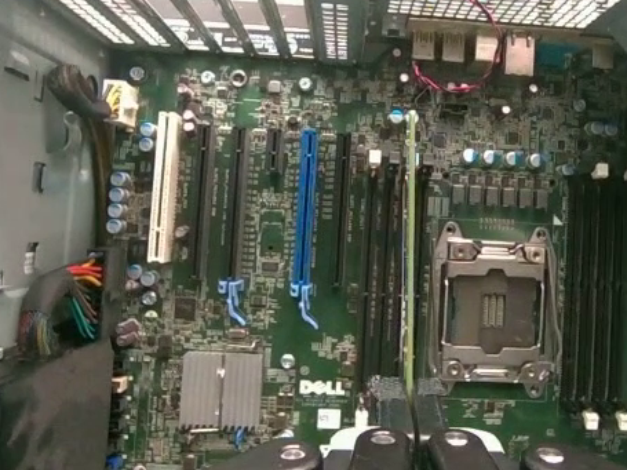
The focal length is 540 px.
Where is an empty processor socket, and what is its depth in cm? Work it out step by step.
Location: (489, 312)
Edges: (490, 380), (500, 241)
Span in the image = √((500 - 490)² + (380 - 241)²) = 139 px
Physical span ≈ 8.3 cm
Depth = focal length · physical span / span in the image = 540 · 8.3 / 139 = 32.2 cm
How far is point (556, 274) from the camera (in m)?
0.333
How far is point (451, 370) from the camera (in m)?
0.320
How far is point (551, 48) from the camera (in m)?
0.327
